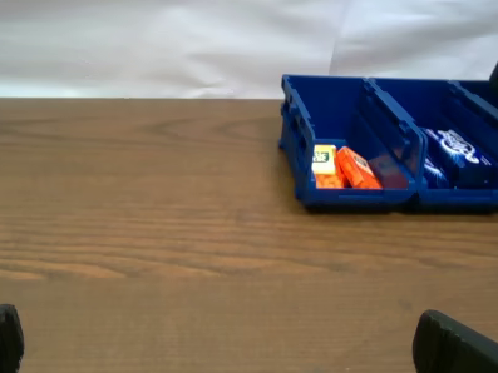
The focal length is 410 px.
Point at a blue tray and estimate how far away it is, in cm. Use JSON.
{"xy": [462, 108], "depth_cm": 43.7}
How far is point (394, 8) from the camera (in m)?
0.544
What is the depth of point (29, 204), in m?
0.390
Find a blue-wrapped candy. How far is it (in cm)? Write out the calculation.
Location: (462, 162)
Edges: (426, 128), (484, 186)
Apparent span = sqrt((484 - 426)**2 + (186 - 128)**2) = 82 px
True span ~ 8.3 cm
Depth = focal length * true span / apparent span = 410 * 8.3 / 82 = 41.5 cm
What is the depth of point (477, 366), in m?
0.070
